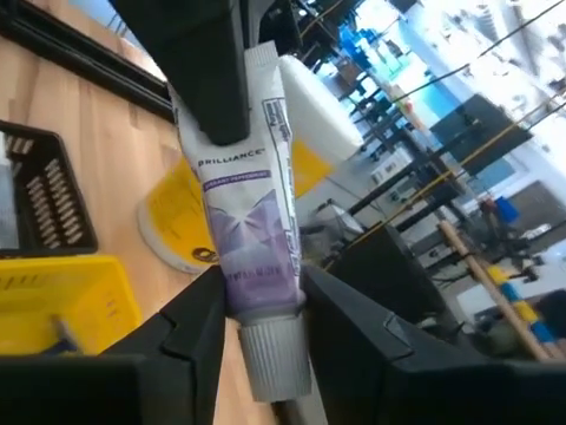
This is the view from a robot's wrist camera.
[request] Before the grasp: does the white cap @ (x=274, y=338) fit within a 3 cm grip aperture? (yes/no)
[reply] Yes
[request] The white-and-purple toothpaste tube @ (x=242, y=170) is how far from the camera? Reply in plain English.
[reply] The white-and-purple toothpaste tube @ (x=242, y=170) sits about 10.2 cm away.
